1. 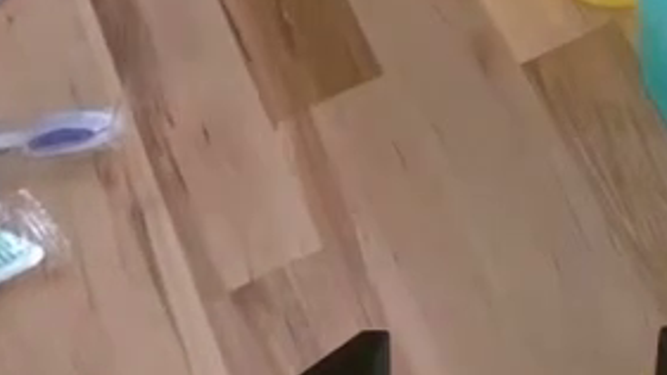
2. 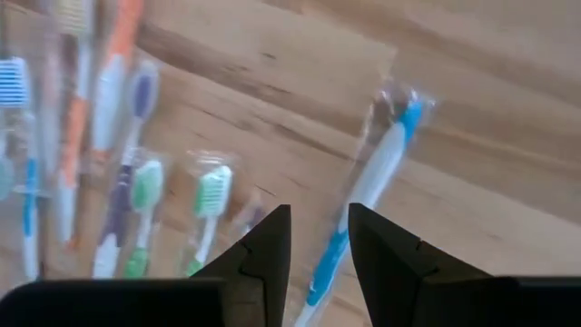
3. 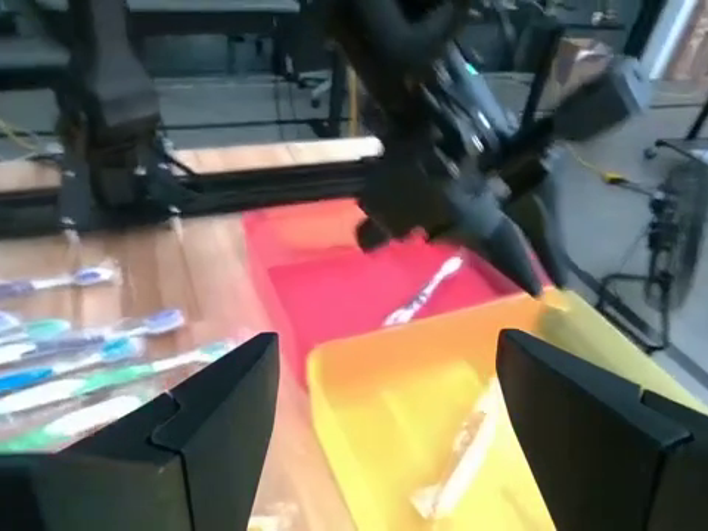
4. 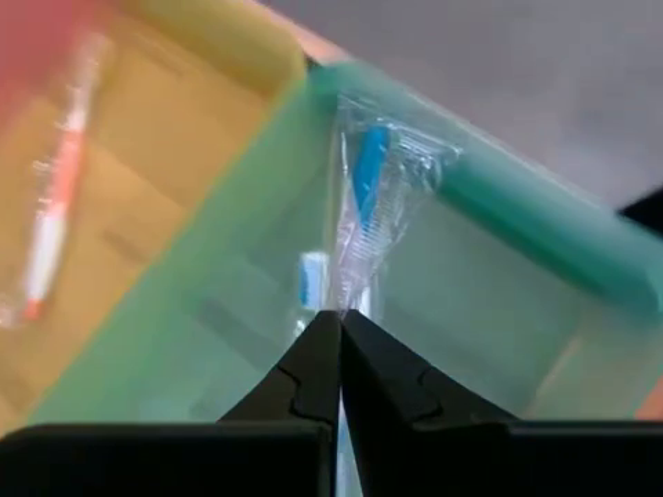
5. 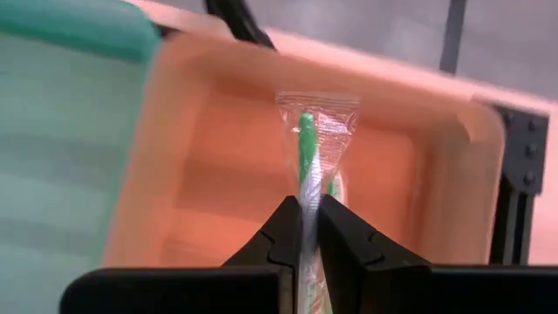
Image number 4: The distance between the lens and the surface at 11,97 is 27.1 centimetres.
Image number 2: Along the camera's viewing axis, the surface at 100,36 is 16.2 centimetres out.
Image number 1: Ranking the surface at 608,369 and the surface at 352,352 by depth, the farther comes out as the surface at 608,369.
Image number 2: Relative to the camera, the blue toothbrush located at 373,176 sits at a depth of 14.1 centimetres.
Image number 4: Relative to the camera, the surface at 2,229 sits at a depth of 26.0 centimetres.
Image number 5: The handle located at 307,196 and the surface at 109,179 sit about 14.2 centimetres from each other.
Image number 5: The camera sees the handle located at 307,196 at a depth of 9.9 centimetres.
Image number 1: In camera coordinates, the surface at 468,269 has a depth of 24.5 centimetres.
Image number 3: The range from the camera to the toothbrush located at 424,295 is 48.7 centimetres.
